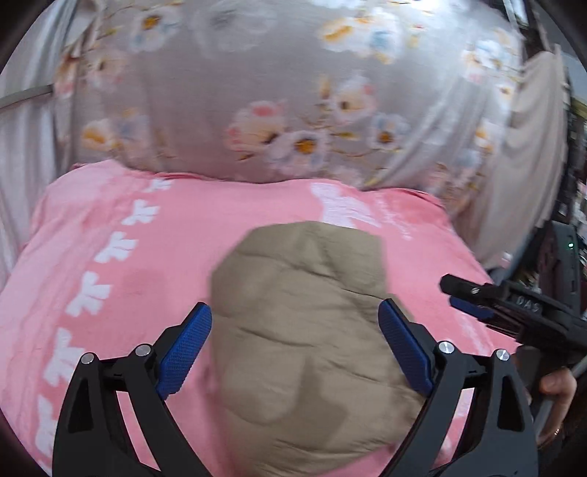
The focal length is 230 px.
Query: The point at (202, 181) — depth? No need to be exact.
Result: Roughly 716mm from the viewpoint.
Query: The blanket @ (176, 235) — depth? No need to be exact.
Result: Roughly 502mm from the viewpoint.
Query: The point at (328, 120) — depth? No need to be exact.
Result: Roughly 657mm from the viewpoint.
